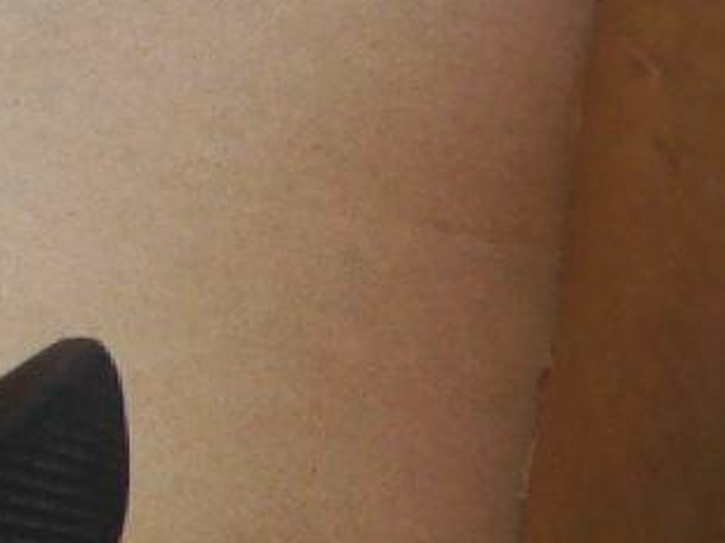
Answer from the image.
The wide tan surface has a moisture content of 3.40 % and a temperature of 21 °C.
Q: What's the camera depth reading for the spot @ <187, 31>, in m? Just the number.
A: 0.191
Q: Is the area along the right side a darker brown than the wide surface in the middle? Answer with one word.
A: Yes
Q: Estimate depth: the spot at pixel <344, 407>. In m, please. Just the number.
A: 0.202
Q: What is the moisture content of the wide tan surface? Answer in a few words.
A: 3.40 %
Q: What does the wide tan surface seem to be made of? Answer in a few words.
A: Cardboard
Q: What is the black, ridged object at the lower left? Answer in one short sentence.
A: It is a finger of the gripper.
